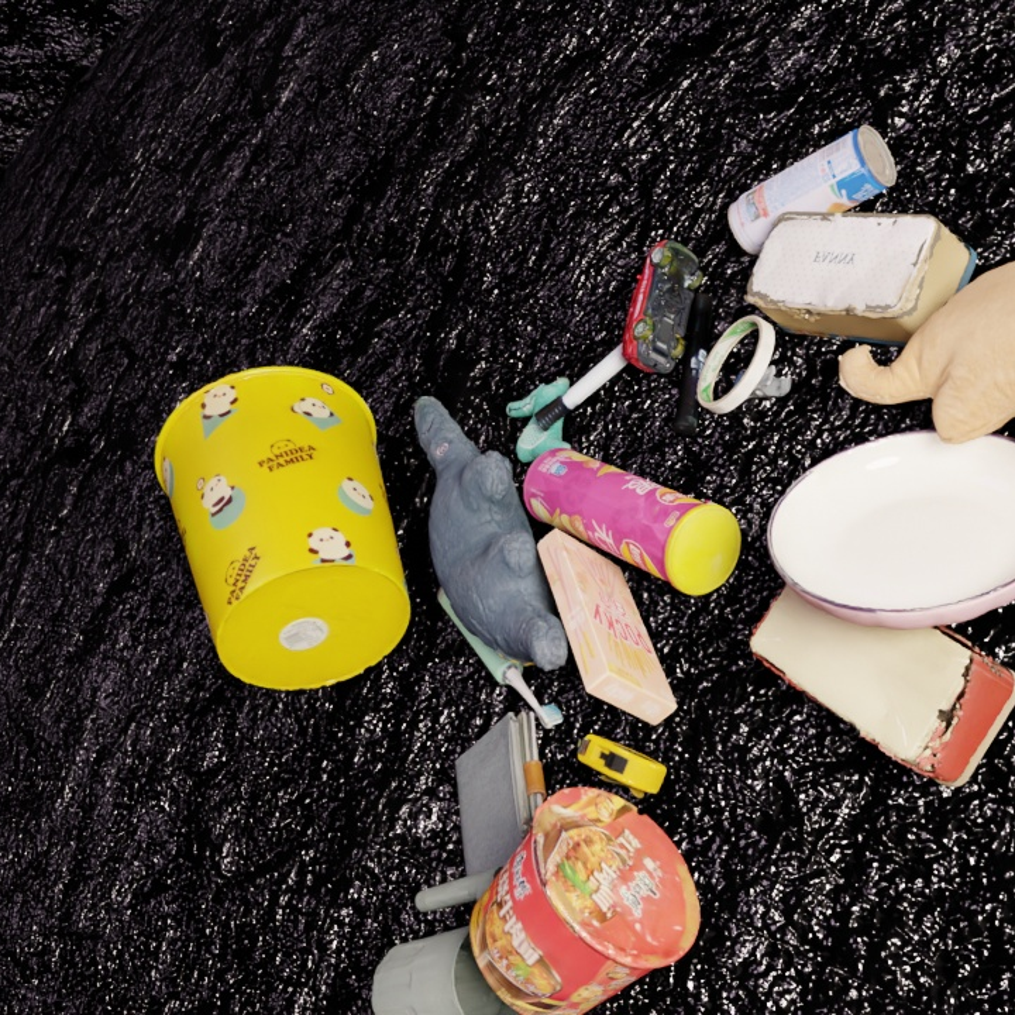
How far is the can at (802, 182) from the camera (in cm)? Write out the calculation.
Opposite edges: (731, 232), (888, 150)
Actual size across the line of sight ≈ 14.6 cm
Size in pixels = √((888 - 731)² + (232 - 150)²) = 177 px
Focal length ≈ 1290 px
Distance from the camera = focal length × actual size / size in pixels = 1290 × 14.6 / 177 = 106.4 cm
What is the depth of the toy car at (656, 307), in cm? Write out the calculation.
Opposite edges: (678, 242), (645, 372)
Actual size across the line of sight ≈ 11.9 cm
Size in pixels = √((678 - 645)² + (372 - 242)²) = 134 px
Distance from the camera = focal length × actual size / size in pixels = 1290 × 11.9 / 134 = 114.6 cm
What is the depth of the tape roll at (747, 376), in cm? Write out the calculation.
Opposite edges: (764, 319), (709, 411)
Actual size across the line of sight ≈ 8.8 cm
Size in pixels = √((764 - 709)² + (411 - 319)²) = 107 px
Distance from the camera = focal length × actual size / size in pixels = 1290 × 8.8 / 107 = 106.1 cm
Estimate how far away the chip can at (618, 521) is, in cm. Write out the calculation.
Opposite edges: (530, 463), (735, 565)
Actual size across the line of sight ≈ 18.7 cm
Size in pixels = √((735 - 530)² + (565 - 463)²) = 229 px
Distance from the camera = focal length × actual size / size in pixels = 1290 × 18.7 / 229 = 105.3 cm
